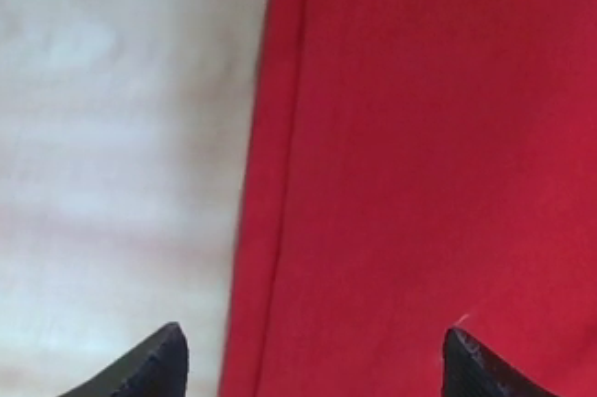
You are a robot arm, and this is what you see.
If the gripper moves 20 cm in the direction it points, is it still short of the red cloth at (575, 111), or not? No.
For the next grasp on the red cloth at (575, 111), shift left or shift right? right
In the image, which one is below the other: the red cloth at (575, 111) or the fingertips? The fingertips.
